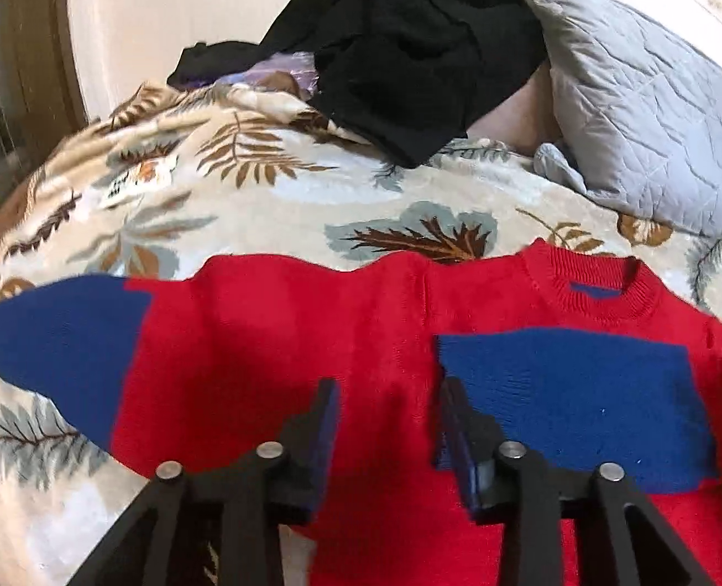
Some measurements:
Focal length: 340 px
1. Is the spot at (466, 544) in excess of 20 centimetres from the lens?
nope
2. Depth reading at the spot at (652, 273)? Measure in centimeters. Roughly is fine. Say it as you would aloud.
twenty-three centimetres
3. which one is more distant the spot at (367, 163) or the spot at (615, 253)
the spot at (367, 163)
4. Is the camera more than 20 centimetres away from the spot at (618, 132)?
yep
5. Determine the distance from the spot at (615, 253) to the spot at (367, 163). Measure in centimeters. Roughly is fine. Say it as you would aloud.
twenty-nine centimetres
